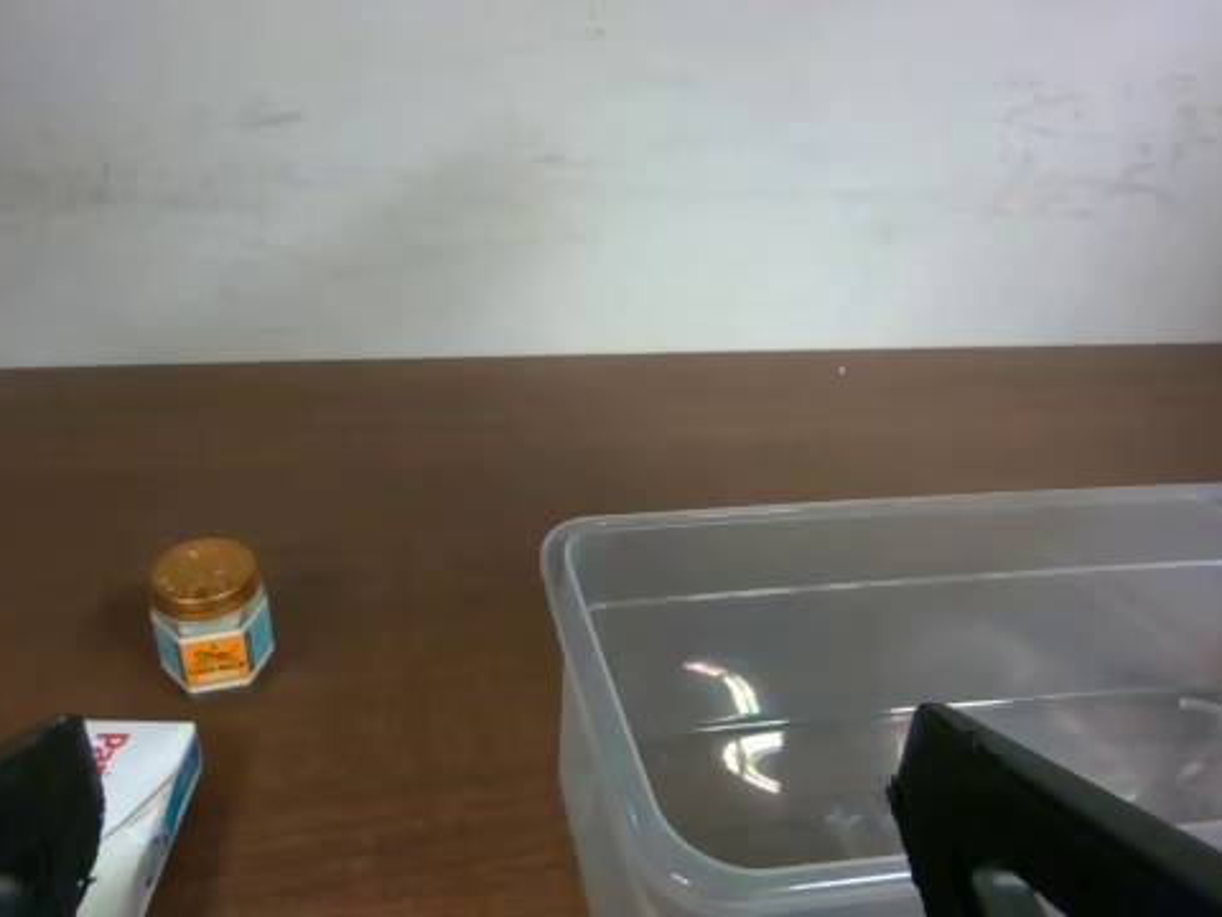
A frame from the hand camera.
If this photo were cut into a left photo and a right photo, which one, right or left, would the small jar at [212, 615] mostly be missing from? Right.
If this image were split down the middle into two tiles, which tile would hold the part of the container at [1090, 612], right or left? Right.
